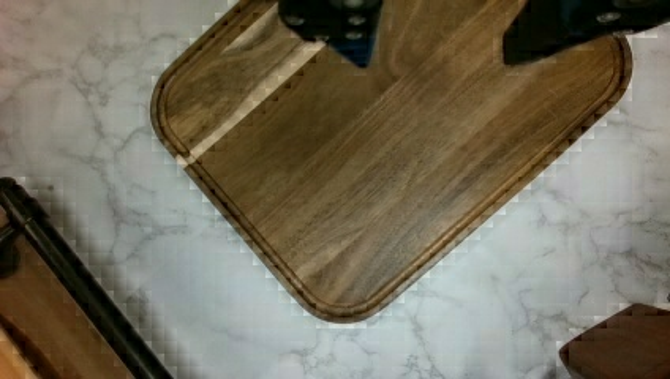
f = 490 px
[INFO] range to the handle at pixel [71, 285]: 39.6 centimetres
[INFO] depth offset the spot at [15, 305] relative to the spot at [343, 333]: -7.3 centimetres
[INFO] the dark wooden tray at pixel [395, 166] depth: 45.7 centimetres
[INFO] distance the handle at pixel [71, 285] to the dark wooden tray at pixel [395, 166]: 29.3 centimetres
